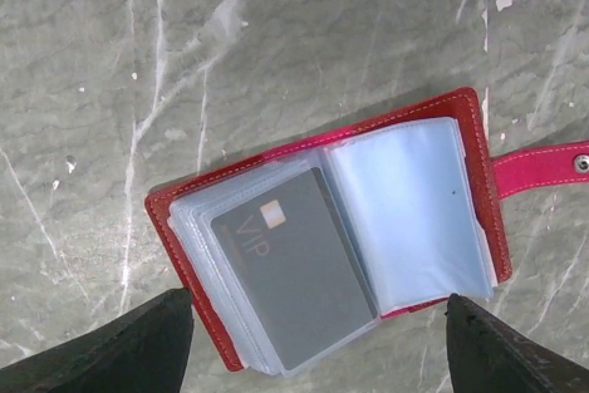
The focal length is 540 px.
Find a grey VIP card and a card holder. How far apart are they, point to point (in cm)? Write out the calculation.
Grey VIP card: at (280, 232), depth ≈ 24.0 cm
Card holder: at (328, 235), depth ≈ 24.8 cm
Offset in the image plane ≈ 2.1 cm
Depth offset = 24.8 - 24.0 = 0.8 cm
Total distance = √(offset in the image plane² + depth offset²) = √(2.1² + 0.8²) = 2.2 cm
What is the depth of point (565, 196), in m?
0.282
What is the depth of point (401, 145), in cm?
24.1
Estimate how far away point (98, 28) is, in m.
0.221
